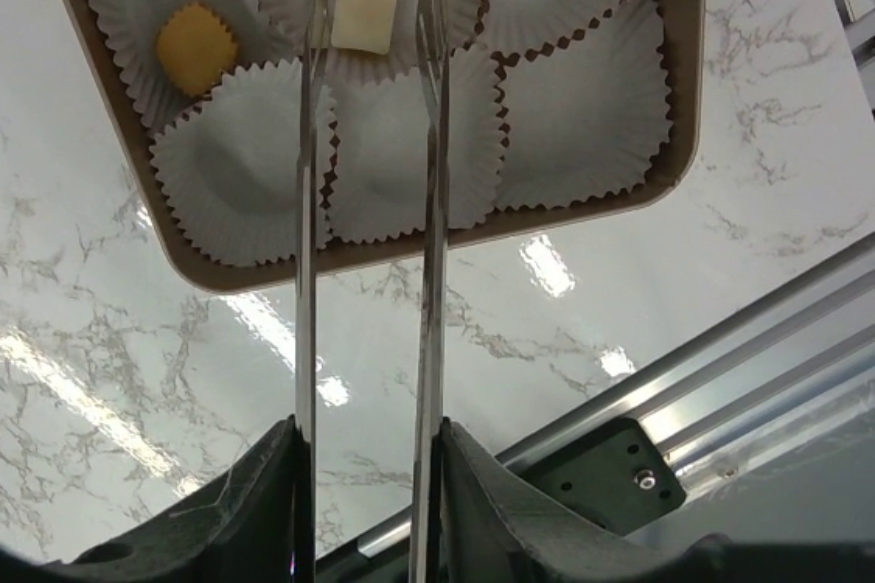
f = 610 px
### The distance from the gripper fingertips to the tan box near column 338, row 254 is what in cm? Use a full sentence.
The tan box sits 10.3 cm from the gripper's fingertips.

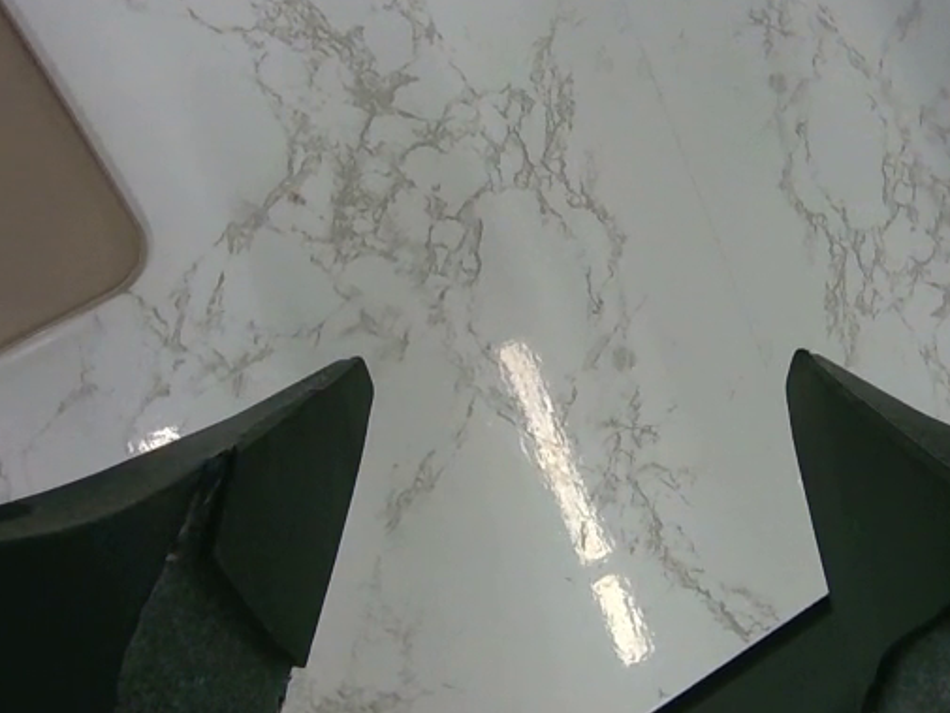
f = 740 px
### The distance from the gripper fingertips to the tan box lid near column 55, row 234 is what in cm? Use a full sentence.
The tan box lid near column 55, row 234 sits 26.2 cm from the gripper's fingertips.

